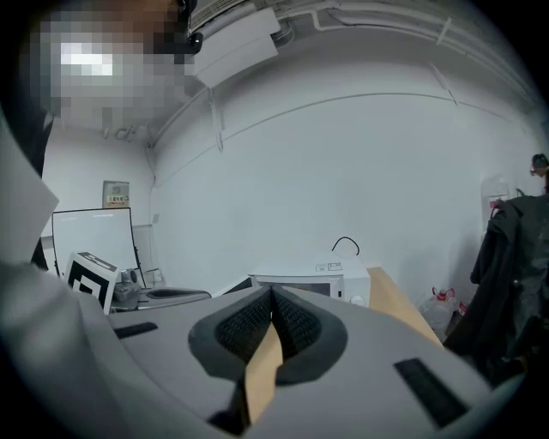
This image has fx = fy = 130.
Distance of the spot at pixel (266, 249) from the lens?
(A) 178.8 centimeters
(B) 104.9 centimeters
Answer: B
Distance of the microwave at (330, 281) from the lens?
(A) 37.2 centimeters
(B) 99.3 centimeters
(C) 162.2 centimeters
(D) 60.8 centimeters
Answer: A
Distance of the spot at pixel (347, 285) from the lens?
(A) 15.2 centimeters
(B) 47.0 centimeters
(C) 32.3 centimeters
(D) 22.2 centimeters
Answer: C
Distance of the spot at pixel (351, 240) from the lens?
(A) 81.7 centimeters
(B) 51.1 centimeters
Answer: A
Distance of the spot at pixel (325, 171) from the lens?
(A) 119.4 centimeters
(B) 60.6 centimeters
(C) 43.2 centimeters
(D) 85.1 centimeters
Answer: D
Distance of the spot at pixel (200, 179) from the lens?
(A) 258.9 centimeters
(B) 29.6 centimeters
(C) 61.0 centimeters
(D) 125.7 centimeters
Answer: D
